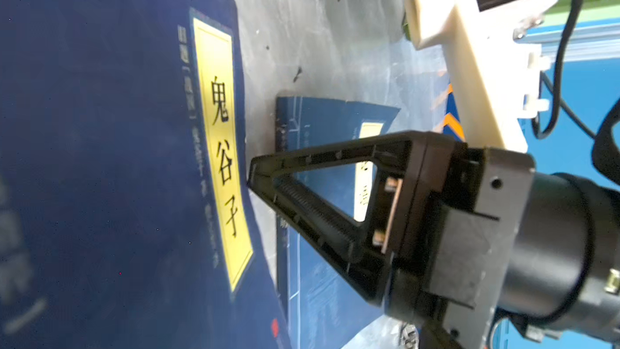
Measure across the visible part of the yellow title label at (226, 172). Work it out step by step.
Physical size ≈ 11.8 cm
Edge pixels: (211, 26), (238, 282)
Apparent size = sqrt((238 - 211)^2 + (282 - 26)^2) = 257 px
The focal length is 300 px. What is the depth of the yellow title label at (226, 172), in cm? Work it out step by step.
Depth = focal length * physical size / apparent size = 300 * 11.8 / 257 = 13.8 cm
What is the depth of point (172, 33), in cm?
11.5
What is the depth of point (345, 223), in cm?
13.9
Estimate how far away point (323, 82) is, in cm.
21.4
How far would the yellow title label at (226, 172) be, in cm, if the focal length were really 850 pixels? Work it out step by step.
Depth = focal length * physical size / apparent size = 850 * 11.8 / 257 = 39.0 cm
